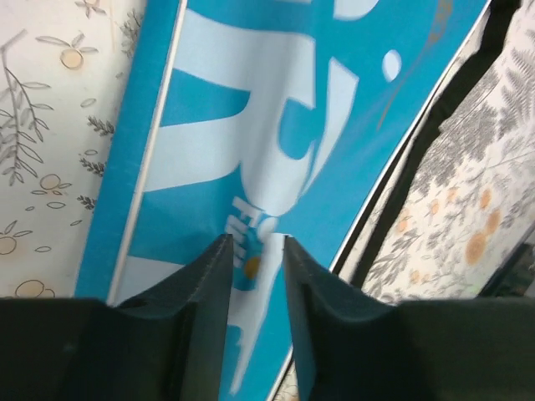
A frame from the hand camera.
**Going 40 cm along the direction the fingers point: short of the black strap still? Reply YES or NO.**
NO.

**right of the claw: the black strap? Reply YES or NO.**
YES.

